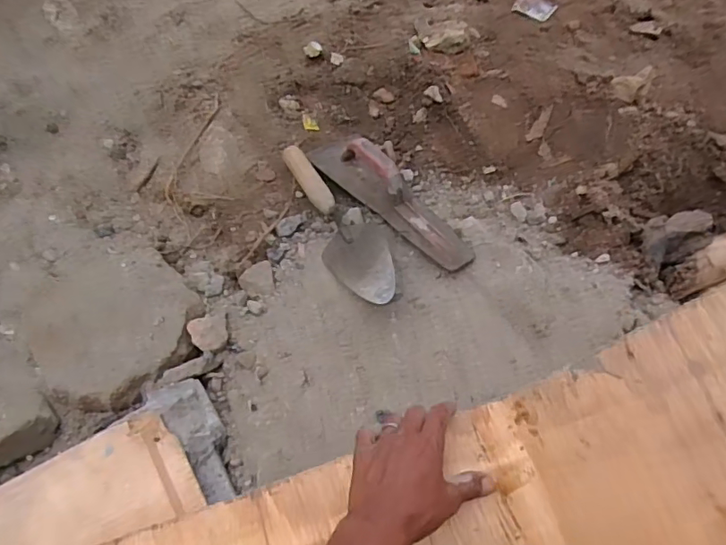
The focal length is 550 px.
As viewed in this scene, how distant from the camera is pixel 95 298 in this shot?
71.1cm

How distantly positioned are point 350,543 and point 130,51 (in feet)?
3.110

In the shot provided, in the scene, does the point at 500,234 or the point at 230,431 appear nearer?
the point at 230,431

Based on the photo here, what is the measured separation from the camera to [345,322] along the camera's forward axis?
0.708 meters

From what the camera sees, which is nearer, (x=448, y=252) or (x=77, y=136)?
(x=448, y=252)

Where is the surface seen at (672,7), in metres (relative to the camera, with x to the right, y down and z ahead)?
(0.630, -0.538, 1.120)

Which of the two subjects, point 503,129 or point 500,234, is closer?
point 500,234

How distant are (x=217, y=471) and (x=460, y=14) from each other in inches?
36.65

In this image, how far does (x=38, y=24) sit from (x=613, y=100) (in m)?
1.055

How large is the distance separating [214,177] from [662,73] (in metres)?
0.802

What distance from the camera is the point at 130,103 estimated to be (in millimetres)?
906

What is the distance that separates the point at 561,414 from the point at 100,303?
0.566 meters

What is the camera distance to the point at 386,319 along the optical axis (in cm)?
70.8

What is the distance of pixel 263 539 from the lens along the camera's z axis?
0.481 metres

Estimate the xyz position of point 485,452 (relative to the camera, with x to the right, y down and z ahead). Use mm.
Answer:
(112, 164, 502)

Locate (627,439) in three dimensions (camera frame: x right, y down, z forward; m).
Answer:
(0.199, 0.125, 0.413)

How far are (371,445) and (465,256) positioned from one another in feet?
1.163

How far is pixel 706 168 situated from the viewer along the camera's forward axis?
2.928ft

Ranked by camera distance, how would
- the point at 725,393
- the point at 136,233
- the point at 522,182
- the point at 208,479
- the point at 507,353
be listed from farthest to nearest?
the point at 522,182 → the point at 136,233 → the point at 507,353 → the point at 208,479 → the point at 725,393

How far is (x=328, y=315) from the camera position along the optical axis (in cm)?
71.5

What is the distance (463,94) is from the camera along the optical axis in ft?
3.021

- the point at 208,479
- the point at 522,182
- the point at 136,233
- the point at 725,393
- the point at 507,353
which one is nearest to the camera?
the point at 725,393

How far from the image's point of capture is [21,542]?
56.1cm
